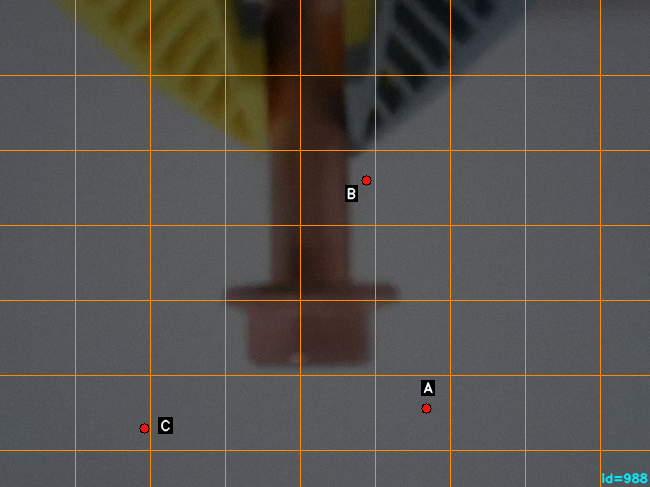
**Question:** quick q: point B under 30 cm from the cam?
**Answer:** nope

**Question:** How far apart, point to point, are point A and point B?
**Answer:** 20.6 cm

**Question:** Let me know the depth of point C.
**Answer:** 40.8 cm

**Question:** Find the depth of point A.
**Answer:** 40.5 cm

